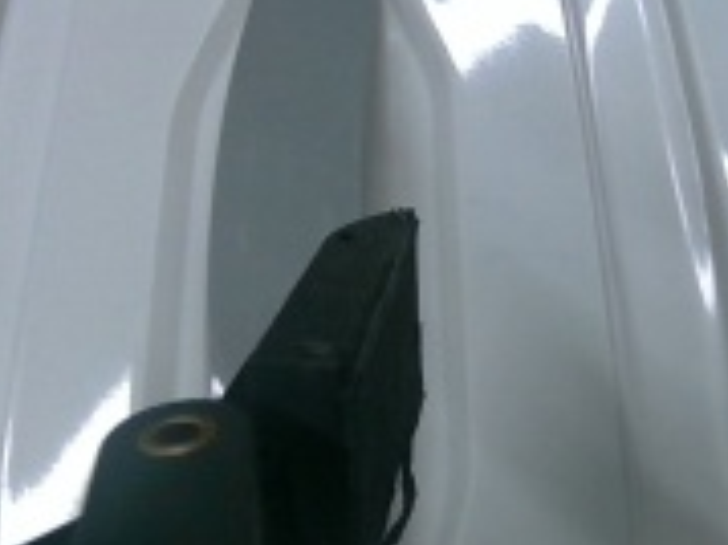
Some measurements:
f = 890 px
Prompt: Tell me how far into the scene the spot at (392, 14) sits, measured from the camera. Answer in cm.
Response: 17.5 centimetres

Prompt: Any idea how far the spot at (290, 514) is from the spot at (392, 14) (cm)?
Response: 12.2 centimetres

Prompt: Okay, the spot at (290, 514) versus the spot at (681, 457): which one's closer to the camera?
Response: the spot at (290, 514)

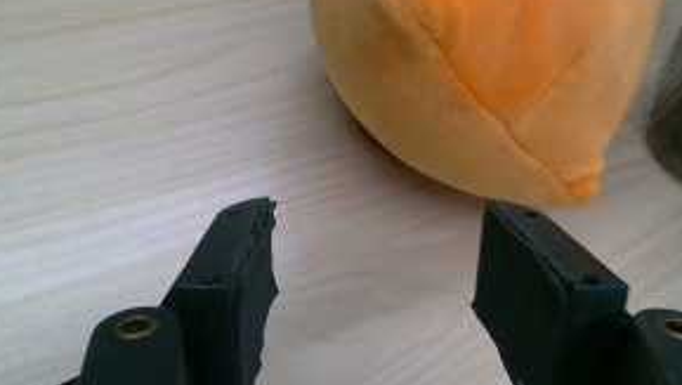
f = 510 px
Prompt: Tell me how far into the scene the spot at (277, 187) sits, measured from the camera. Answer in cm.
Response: 19.5 centimetres

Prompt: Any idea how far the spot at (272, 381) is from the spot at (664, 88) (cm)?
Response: 22.8 centimetres

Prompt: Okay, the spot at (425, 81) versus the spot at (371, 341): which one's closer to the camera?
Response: the spot at (425, 81)

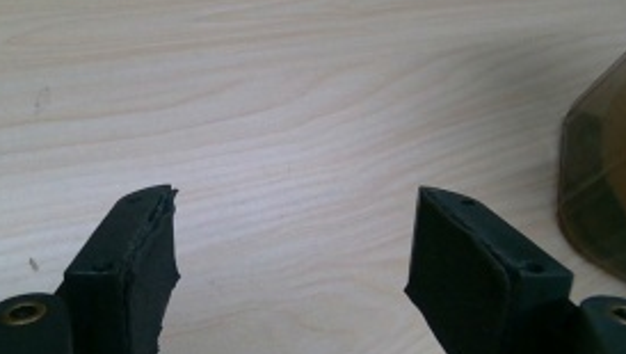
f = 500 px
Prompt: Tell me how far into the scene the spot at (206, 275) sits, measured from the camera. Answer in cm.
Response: 20.2 centimetres

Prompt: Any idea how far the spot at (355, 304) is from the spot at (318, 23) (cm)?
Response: 18.0 centimetres

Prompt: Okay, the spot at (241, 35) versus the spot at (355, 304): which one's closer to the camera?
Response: the spot at (355, 304)

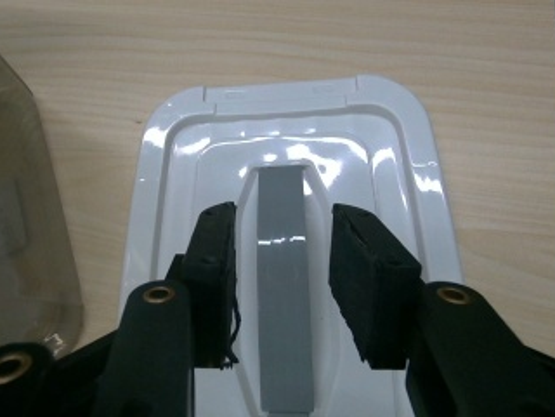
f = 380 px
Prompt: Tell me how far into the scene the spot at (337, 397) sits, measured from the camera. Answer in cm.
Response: 17.6 centimetres

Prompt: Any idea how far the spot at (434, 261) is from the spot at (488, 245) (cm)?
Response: 3.4 centimetres

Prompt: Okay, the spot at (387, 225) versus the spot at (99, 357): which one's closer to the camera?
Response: the spot at (99, 357)

